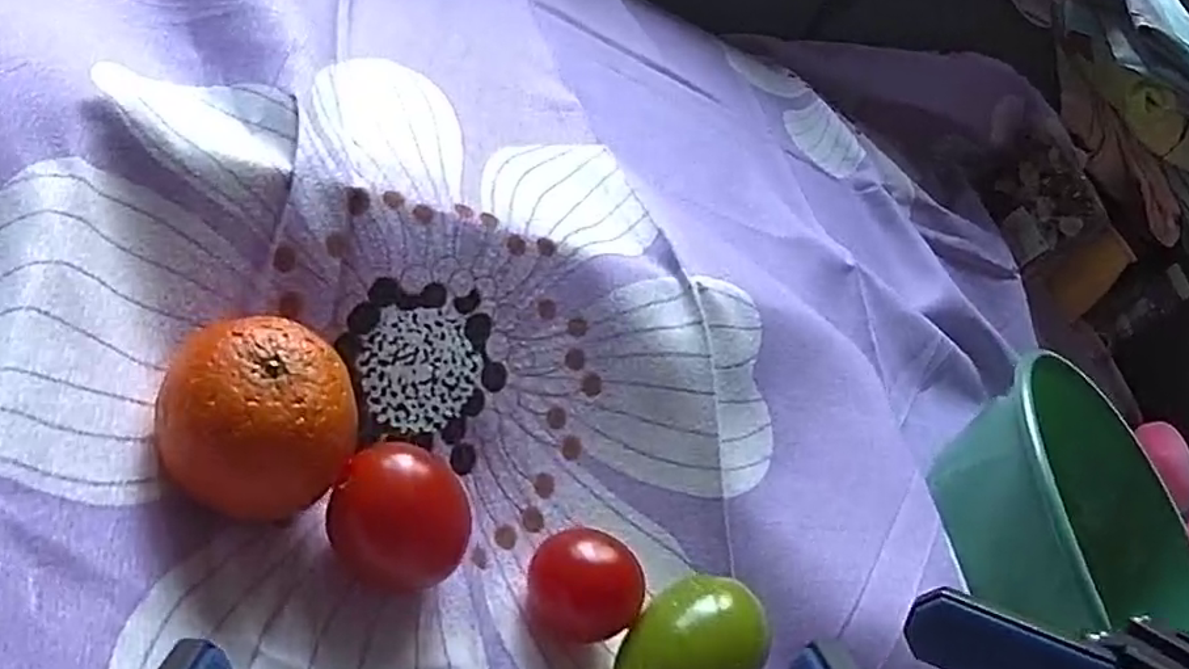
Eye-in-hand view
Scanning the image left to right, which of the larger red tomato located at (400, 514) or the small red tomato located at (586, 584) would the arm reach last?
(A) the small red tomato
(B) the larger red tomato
A
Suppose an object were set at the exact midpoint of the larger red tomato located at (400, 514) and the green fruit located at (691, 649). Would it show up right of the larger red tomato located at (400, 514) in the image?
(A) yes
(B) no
A
